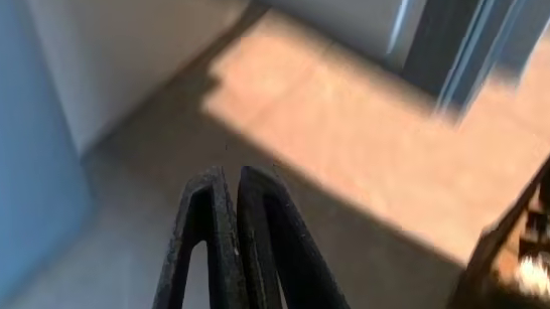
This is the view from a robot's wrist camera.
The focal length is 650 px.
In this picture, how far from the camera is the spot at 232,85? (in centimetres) Close to 144.2 cm.
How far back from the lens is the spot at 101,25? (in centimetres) It's about 105.4 cm away.
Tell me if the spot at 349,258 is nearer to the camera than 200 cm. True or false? true
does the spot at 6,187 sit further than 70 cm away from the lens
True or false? true
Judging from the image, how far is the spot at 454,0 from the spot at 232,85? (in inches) Looks like 43.5 in.
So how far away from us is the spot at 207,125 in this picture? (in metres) Somewhere near 1.378 m.
